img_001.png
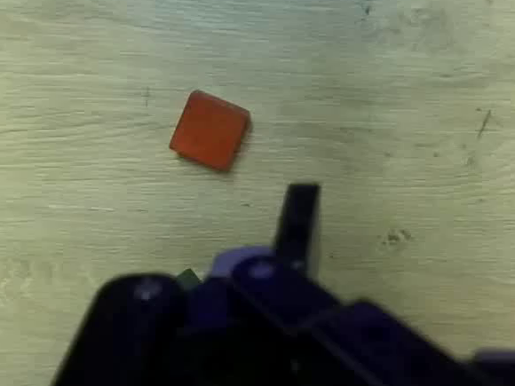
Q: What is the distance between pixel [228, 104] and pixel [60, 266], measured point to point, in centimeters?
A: About 16.0 centimetres, straight-line.
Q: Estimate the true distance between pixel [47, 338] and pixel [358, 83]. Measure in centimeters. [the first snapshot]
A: Best guess: 28.1 centimetres.
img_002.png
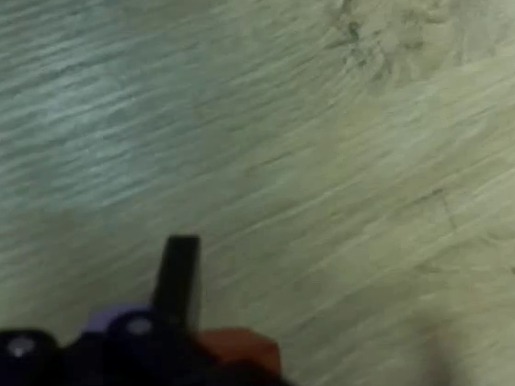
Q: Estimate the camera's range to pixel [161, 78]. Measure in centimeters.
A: About 22.0 centimetres from the camera.
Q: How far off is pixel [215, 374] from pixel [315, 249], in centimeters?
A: Straight line: 13.6 centimetres.
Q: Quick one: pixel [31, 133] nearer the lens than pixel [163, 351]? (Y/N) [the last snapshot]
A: N
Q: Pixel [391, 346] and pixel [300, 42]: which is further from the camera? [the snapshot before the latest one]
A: It would be pixel [300, 42].
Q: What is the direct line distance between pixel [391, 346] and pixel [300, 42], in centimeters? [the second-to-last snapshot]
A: They're about 38.0 centimetres apart.
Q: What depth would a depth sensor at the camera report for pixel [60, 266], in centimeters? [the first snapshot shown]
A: 47.8 centimetres from the camera.
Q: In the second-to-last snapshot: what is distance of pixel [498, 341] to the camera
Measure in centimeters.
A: That's 48.9 centimetres.
